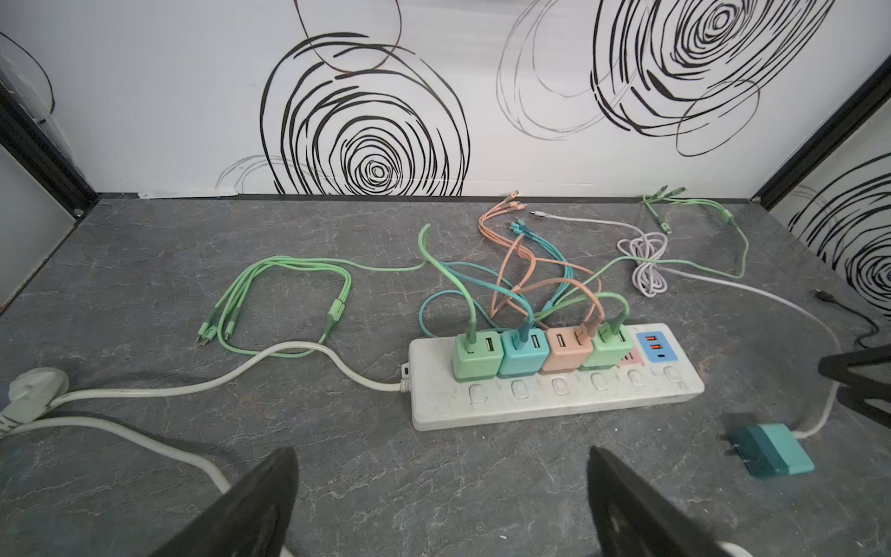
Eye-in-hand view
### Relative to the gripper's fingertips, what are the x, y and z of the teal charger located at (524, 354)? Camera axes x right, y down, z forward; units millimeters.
(72, 7, 176)

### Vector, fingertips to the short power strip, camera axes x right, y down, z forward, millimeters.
(202, 42, 220)

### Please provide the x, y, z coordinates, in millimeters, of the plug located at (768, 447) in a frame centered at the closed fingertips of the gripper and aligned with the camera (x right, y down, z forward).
(309, 94, 198)

